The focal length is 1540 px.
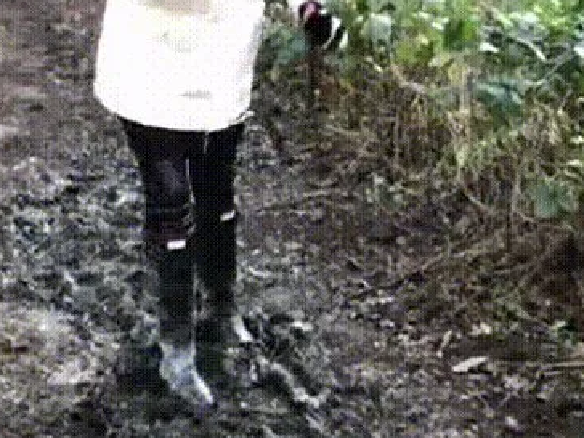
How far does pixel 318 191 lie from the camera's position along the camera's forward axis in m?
6.07

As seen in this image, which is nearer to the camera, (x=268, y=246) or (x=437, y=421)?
(x=437, y=421)

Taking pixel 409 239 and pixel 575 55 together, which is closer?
pixel 575 55

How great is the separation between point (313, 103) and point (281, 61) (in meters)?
0.29

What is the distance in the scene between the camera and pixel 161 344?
176 inches

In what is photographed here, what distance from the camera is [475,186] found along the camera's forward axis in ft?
18.1

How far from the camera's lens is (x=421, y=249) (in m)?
5.46

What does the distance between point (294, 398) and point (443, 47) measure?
119 cm

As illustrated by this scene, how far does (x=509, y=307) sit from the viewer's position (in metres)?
4.94

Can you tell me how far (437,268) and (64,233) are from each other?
1.39 m

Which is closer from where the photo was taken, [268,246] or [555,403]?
[555,403]

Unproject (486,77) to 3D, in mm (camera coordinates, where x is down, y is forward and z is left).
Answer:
(-455, 4959, -628)

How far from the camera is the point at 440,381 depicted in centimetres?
466

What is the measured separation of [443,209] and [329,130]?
0.92 m

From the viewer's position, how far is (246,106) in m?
4.28

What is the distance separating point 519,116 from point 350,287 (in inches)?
34.8

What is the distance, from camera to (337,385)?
458cm

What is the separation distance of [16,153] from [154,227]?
2.28 meters

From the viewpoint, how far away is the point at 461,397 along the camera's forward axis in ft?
15.0

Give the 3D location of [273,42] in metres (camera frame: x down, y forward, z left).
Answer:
(-0.76, 6.62, 0.08)

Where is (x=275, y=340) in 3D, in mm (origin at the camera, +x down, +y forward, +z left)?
(385, 4847, 53)
